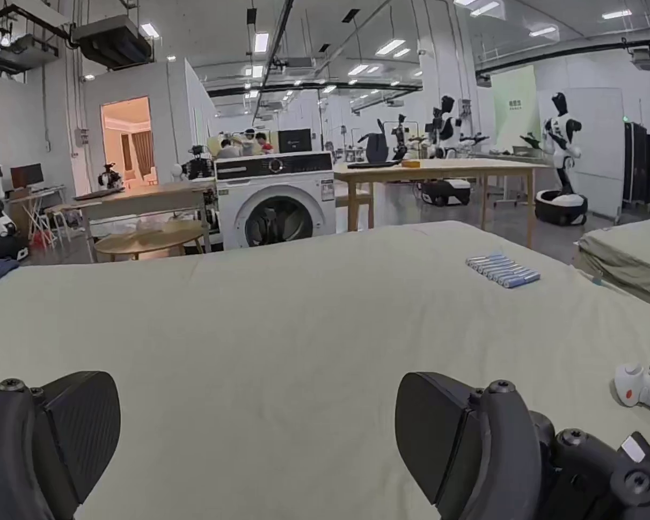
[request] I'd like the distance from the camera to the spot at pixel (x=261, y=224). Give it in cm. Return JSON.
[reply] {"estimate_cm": 155.2}
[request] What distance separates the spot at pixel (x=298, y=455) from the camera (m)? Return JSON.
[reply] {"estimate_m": 0.300}
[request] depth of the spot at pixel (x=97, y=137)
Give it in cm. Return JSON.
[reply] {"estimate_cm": 478.1}
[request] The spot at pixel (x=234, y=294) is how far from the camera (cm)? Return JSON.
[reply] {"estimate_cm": 66.6}
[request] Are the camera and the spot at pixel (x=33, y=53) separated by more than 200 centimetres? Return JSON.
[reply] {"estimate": true}
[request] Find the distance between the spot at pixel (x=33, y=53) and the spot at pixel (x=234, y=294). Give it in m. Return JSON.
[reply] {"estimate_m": 6.312}
